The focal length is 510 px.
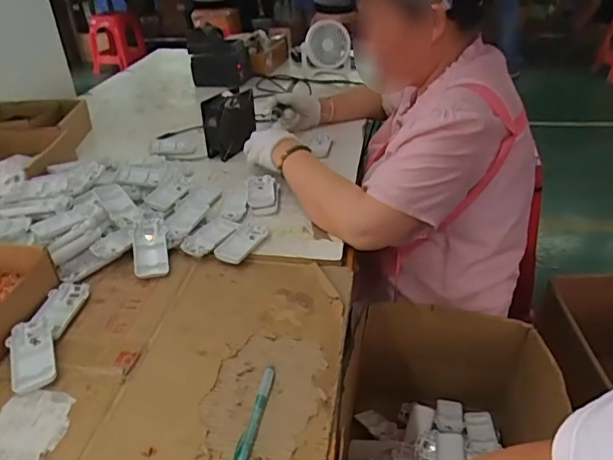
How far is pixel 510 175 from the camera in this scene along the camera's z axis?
809 mm

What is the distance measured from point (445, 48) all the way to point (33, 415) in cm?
72.3

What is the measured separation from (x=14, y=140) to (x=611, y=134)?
6.876 feet

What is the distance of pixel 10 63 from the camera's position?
1365 mm

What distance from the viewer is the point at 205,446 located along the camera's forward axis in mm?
494

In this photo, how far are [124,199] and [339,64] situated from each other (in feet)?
2.594

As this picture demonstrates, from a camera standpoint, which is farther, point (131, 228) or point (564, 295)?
point (564, 295)

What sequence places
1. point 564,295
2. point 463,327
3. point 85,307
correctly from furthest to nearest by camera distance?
point 564,295, point 463,327, point 85,307

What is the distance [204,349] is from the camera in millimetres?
600

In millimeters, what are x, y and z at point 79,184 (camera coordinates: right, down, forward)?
(-355, -72, 800)

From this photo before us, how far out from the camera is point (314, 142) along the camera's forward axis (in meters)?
1.012

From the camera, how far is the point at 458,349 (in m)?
0.847

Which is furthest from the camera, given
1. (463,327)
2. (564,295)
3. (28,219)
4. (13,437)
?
(564,295)

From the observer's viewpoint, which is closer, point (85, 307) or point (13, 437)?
point (13, 437)

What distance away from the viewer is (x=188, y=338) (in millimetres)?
607

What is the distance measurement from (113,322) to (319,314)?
0.839ft

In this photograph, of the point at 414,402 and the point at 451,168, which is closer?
the point at 451,168

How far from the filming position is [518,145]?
790 millimetres

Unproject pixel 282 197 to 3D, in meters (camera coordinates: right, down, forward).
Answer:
(-0.039, -0.054, 0.855)

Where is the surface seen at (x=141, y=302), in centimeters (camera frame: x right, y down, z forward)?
(-21.2, 9.4, 65.9)

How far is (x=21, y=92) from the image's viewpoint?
1.405m

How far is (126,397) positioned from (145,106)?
83.9 cm

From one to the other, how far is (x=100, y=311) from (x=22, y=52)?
102.6cm
